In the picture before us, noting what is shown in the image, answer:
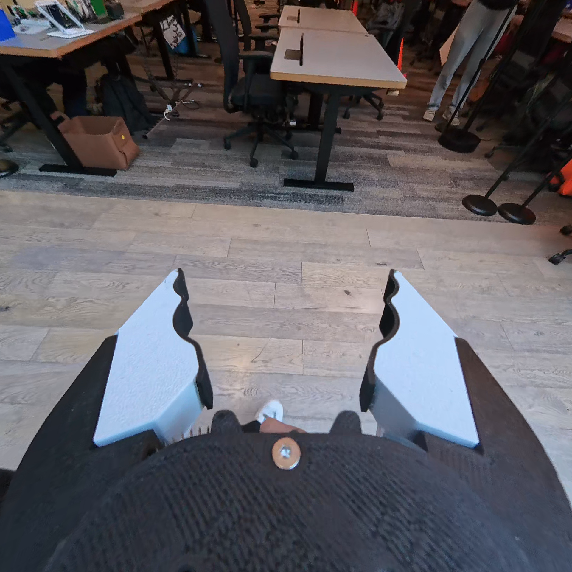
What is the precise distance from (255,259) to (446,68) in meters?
3.040

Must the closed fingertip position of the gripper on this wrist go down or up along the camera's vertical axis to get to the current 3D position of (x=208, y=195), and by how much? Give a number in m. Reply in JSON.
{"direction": "up", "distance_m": 0.663}

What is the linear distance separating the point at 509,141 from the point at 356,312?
2970mm

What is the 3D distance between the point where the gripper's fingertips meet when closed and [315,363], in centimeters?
103.8

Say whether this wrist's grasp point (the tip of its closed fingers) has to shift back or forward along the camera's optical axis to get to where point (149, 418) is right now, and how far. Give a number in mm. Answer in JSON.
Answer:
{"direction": "back", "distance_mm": 94}

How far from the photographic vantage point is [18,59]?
4.371 ft

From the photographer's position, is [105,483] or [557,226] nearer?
[105,483]

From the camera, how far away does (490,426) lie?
0.058 m

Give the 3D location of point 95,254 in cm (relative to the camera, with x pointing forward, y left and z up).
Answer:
(141.7, 112.7, 18.6)

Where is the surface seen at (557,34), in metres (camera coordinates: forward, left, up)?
(2.067, -2.336, 2.169)

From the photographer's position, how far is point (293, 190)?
190.0 cm

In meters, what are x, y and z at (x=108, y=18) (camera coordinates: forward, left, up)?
(1.805, 1.337, 2.016)

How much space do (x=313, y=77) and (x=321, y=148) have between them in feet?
1.369

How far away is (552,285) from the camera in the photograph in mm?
1456

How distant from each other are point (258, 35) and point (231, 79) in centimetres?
49.1

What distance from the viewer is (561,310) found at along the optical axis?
135.4cm

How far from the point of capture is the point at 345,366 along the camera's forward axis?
1.112 metres

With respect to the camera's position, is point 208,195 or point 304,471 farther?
point 208,195

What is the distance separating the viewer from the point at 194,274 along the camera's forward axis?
4.487 ft

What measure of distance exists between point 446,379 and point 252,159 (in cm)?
226.5

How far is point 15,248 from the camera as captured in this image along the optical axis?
1418 millimetres

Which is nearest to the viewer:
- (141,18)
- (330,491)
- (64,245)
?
(330,491)

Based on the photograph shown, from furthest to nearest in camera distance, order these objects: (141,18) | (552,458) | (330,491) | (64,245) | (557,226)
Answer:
(141,18), (557,226), (64,245), (552,458), (330,491)

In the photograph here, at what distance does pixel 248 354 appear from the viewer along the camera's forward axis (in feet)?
3.680

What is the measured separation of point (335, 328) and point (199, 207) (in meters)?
1.272

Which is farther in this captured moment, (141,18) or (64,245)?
(141,18)

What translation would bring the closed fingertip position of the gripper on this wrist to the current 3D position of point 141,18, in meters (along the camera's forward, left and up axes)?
(1.819, 1.188, 2.187)
